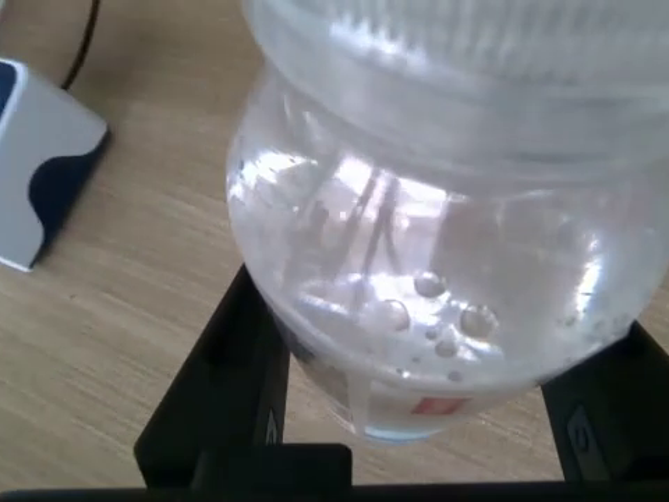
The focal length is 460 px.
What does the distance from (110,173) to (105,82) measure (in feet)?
0.272

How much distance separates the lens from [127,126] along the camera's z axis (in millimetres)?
336

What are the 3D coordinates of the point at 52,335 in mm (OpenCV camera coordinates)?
(-173, 52, 290)

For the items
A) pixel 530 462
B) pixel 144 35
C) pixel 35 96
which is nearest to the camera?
pixel 530 462

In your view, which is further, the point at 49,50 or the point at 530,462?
the point at 49,50

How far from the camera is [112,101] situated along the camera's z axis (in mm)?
347

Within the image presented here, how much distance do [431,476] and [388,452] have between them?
0.023 m

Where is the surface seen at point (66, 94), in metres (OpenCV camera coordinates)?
(-0.166, -0.098, 0.291)

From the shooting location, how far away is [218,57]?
343 millimetres

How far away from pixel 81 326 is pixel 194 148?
0.441 feet

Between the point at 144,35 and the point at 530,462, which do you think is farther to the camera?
the point at 144,35

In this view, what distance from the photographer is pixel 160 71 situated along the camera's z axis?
35.0cm

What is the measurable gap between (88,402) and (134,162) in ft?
0.519

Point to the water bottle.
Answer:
[453, 265]

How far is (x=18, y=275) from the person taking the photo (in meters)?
0.311

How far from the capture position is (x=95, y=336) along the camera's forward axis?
28.3 centimetres

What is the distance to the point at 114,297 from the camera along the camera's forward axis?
290mm

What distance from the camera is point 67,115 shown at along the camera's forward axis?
0.293 metres
